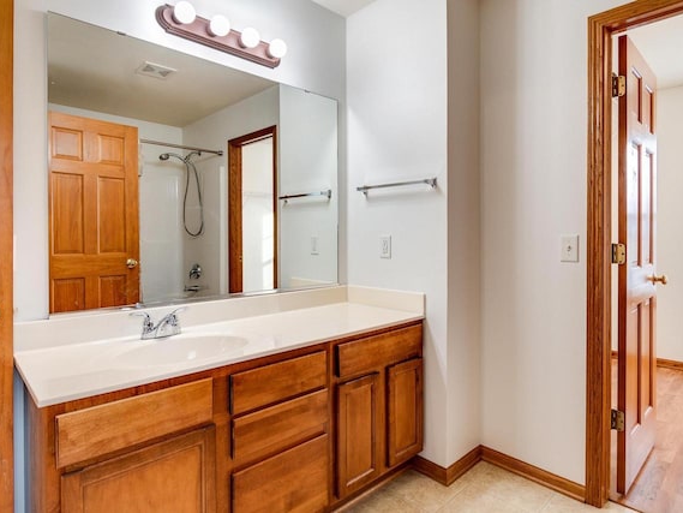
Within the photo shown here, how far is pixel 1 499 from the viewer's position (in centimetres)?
125

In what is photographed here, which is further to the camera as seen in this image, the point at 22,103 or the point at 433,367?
the point at 433,367

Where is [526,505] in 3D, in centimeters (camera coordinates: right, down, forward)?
(79, 106, 183)

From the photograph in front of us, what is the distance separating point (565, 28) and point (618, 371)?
5.05ft

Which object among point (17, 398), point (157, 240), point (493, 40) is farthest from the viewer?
point (493, 40)

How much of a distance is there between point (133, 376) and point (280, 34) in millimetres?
1724

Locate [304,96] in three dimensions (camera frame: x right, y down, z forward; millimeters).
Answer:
(-196, -840, 2247)

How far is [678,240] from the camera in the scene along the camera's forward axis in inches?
141

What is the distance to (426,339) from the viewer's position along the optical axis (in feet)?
6.80

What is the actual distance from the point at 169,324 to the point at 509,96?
184cm

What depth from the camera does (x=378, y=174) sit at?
2.28m

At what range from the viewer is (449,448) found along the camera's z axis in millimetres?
2010

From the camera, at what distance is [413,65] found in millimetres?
2097

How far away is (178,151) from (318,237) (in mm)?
862

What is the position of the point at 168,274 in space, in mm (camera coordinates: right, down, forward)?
(-724, 75, 1787)

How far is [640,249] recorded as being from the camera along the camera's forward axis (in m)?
2.08

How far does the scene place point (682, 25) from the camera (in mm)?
2481

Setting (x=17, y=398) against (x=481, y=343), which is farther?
(x=481, y=343)

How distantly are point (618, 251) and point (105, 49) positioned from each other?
87.7 inches

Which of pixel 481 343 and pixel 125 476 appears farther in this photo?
pixel 481 343

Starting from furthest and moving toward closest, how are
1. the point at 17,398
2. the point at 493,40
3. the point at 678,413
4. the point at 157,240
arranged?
the point at 678,413, the point at 493,40, the point at 157,240, the point at 17,398

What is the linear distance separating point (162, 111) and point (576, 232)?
182 centimetres

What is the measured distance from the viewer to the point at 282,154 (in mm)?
2241
